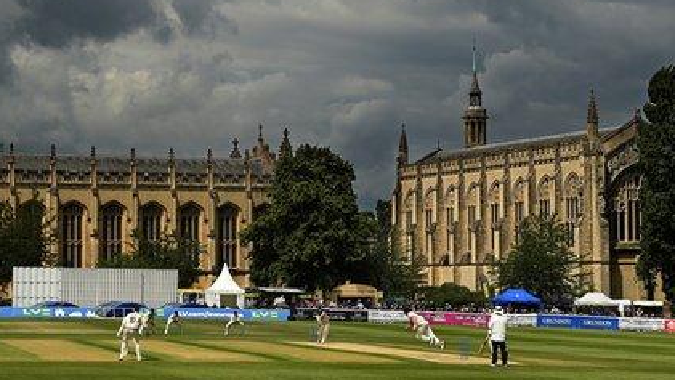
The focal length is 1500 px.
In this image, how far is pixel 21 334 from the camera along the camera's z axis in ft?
214

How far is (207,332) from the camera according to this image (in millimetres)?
70974

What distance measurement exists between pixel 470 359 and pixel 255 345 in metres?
11.3

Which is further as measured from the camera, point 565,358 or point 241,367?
point 565,358

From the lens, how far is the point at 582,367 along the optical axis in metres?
44.1

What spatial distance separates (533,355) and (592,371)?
9.18m

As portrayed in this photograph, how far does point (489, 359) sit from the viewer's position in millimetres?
47108

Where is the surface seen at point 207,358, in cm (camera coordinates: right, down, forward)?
(-396, 514, 4570)

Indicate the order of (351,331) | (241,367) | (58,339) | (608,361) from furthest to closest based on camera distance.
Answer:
(351,331) > (58,339) > (608,361) > (241,367)

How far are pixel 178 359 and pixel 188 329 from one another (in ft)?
103

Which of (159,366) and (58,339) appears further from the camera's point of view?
(58,339)

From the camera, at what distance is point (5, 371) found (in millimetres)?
38125

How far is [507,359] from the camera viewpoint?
45208 millimetres

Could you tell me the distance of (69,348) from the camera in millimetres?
51490

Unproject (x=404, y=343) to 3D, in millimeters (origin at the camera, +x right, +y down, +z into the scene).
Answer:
(2704, 6185, 60320)

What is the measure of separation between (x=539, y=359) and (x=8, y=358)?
54.8ft

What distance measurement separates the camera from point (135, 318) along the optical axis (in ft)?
146

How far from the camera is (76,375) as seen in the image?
3651 centimetres

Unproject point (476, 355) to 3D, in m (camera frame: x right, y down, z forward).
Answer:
(4.72, 5.59, 50.83)

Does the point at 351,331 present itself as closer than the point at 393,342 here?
No

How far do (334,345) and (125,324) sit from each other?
13.9 m

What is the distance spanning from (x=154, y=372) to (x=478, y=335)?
36.8 m

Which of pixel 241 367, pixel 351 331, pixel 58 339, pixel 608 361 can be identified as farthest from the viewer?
pixel 351 331
